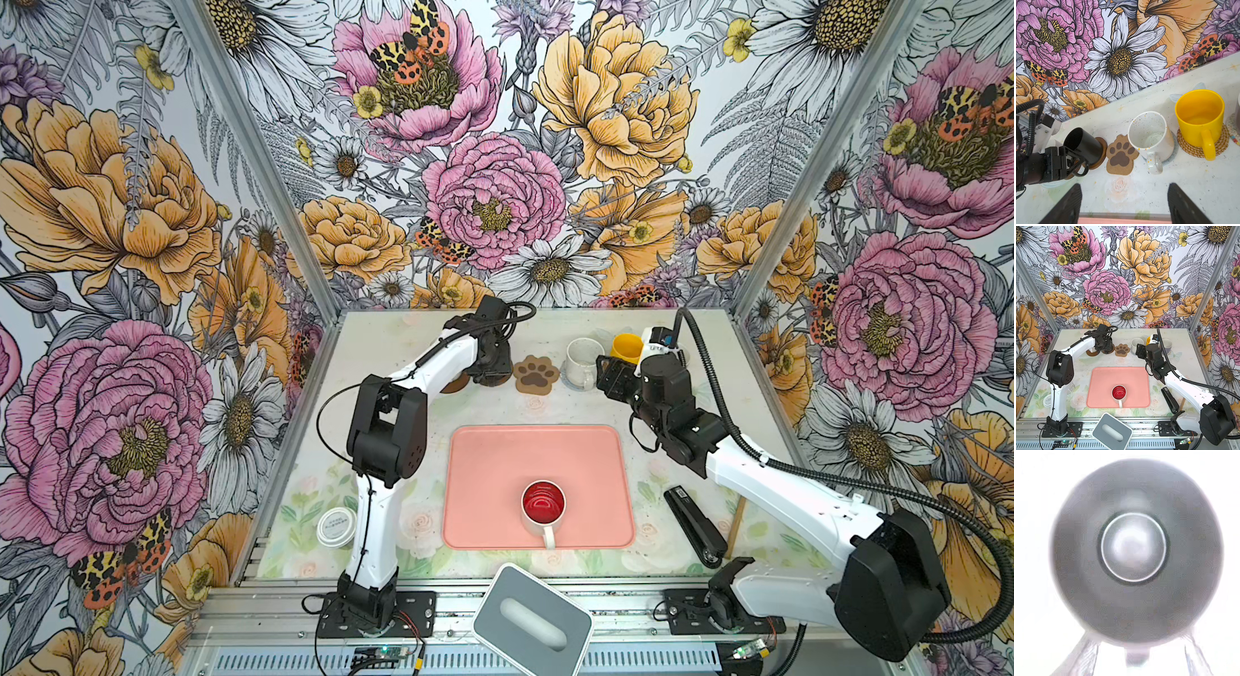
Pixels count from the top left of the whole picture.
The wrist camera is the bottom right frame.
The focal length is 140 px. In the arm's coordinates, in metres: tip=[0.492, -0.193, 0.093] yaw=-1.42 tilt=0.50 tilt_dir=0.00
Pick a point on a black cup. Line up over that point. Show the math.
Black cup: at (1135, 548)
Going straight down, the gripper lands at: (1135, 594)
Offset right in the picture: about 0.000 m
Offset up in the picture: about 0.052 m
Picture right, in the arm's axes = (cos(yaw), sin(yaw)) = (cos(-1.42), sin(-1.42)) = (0.150, -0.989)
Picture up, in the arm's axes = (-sin(yaw), cos(yaw)) = (0.989, 0.150)
Move = offset right * picture right + offset up * picture up = 0.000 * (0.150, -0.989) + 0.052 * (0.989, 0.150) = (0.051, 0.008) m
New position = tip + move = (0.492, -0.193) + (0.051, 0.008) = (0.543, -0.185) m
Length of the move = sqrt(0.051^2 + 0.008^2) = 0.052 m
Lined up before the move (within 0.02 m)? 0.052 >= 0.02, so no
